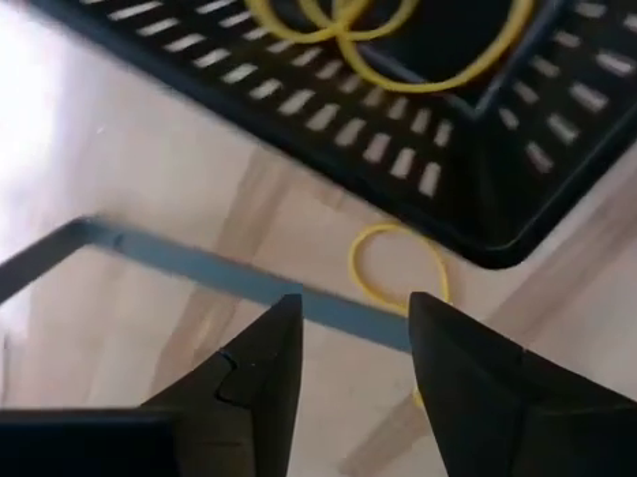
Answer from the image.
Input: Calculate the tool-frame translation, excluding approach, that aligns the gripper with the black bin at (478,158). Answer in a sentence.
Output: Aligning the claw with the black bin at (478,158) in the end effector's frame takes 2.8 cm to the right and 3.6 cm up.
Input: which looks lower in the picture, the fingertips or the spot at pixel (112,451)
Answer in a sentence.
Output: The spot at pixel (112,451) is lower in the picture.
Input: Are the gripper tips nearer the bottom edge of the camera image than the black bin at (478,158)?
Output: Yes.
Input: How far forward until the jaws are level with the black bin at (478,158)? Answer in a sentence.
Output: The along-axis distance from the fingertips to the black bin at (478,158) works out to 1.5 cm.
